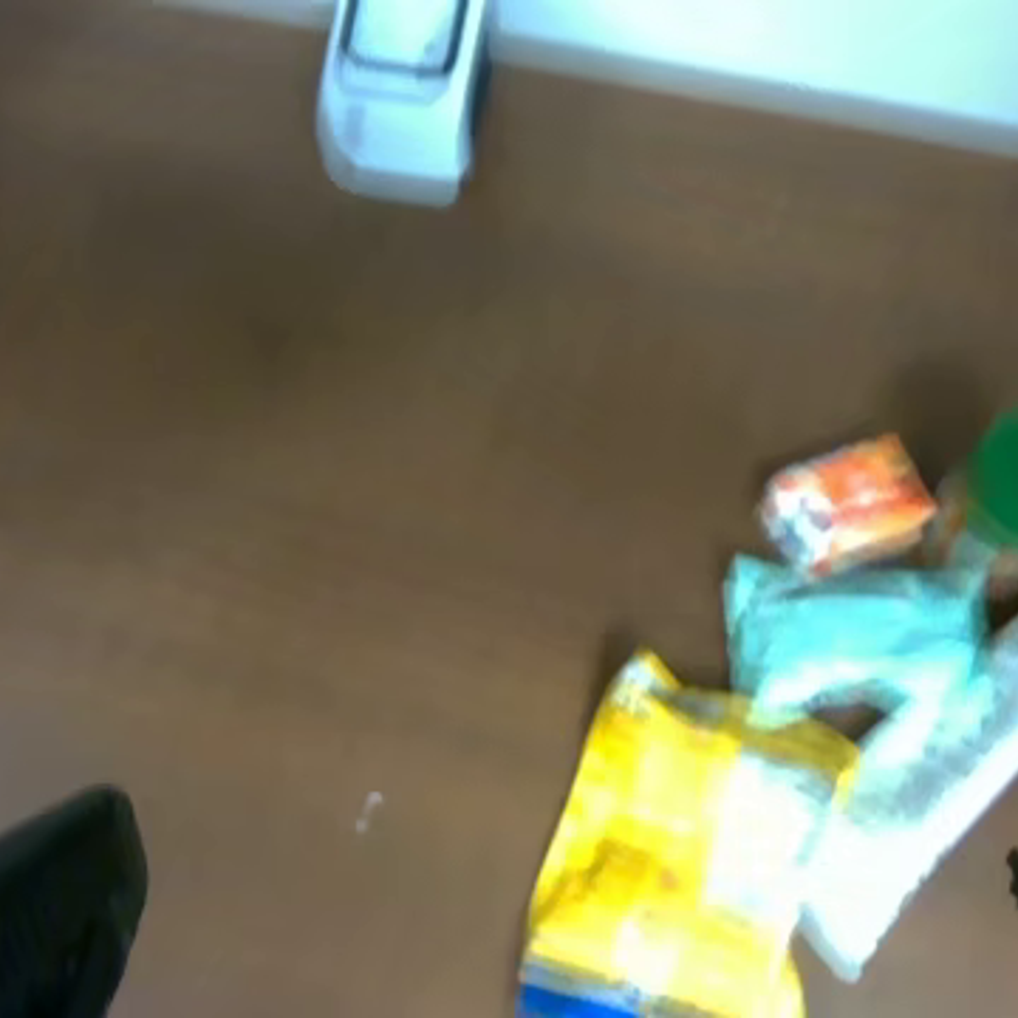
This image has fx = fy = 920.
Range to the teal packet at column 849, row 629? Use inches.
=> It's roughly 17.4 inches from the lens.
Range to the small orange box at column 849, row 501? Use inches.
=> It's roughly 19.0 inches from the lens.
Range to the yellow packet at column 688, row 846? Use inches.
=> It's roughly 16.7 inches from the lens.
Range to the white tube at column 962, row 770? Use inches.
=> It's roughly 16.5 inches from the lens.
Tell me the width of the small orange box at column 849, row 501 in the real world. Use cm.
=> Probably around 6.0 centimetres.
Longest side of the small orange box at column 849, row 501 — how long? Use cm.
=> About 8.6 centimetres.
